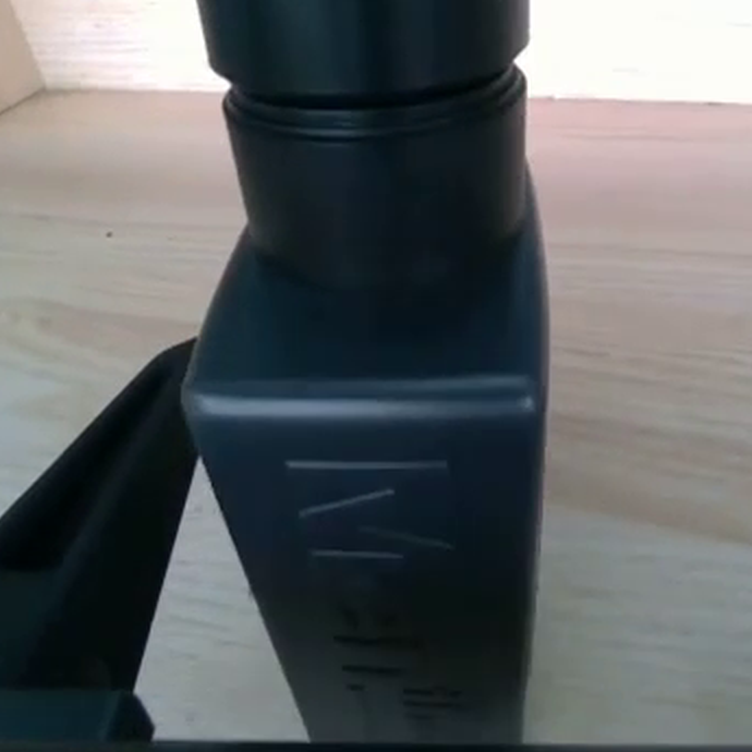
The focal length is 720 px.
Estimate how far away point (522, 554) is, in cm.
8.2
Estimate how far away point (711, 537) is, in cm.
18.1
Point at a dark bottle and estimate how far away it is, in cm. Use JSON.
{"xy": [367, 384], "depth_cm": 7.0}
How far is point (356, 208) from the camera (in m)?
0.075
